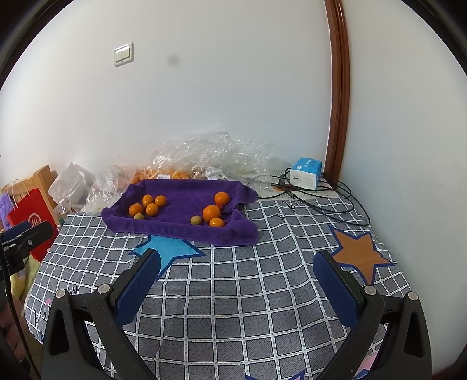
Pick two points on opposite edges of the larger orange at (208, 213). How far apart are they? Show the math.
Real span ≈ 4.0 cm
Endpoints: (203, 216), (219, 209)
Span in the image = sqrt((219 - 203)^2 + (216 - 209)^2) = 17 px
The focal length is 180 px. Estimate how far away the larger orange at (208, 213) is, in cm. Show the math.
Depth = focal length * real span / span in the image = 180 * 4.0 / 17 = 42.4 cm
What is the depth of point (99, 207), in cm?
45.7
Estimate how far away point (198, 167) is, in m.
0.595
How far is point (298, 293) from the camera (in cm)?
25.5
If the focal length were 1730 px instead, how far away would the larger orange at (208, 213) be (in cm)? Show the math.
Depth = focal length * real span / span in the image = 1730 * 4.0 / 17 = 407.1 cm
